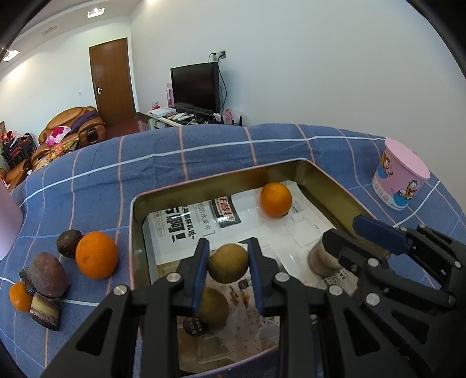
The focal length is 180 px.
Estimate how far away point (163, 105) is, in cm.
230.2
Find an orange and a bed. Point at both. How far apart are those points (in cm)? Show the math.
Orange: pixel (275, 200), depth ≈ 17.5 cm
Bed: pixel (204, 151), depth ≈ 22.0 cm
Gap across the image ≈ 9.9 cm
Depth gap = 22.0 - 17.5 = 4.5 cm
Distance = √(gap across the image² + depth gap²) = √(9.9² + 4.5²) = 10.9 cm
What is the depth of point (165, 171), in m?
0.211
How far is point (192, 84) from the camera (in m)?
1.368
